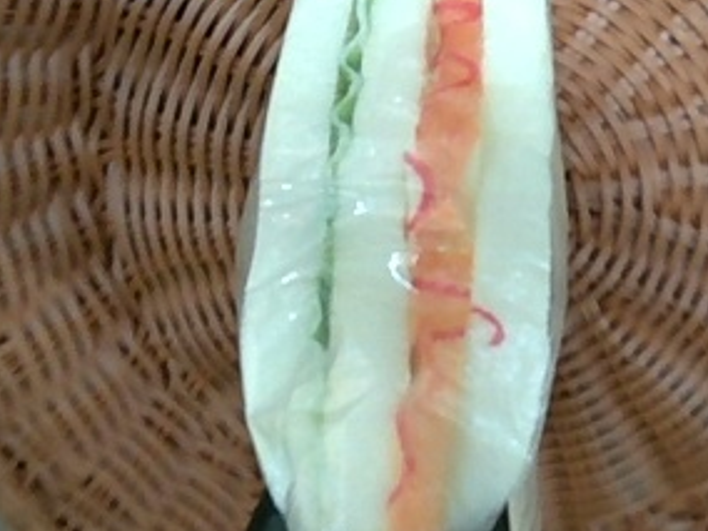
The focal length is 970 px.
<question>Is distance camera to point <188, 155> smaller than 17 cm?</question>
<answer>No</answer>
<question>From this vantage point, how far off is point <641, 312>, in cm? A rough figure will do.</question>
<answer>26</answer>
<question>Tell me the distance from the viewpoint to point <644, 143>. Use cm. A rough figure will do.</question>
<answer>24</answer>
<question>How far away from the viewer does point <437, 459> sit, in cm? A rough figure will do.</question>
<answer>14</answer>
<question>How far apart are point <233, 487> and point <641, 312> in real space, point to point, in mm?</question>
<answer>127</answer>
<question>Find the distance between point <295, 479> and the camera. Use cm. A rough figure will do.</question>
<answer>14</answer>
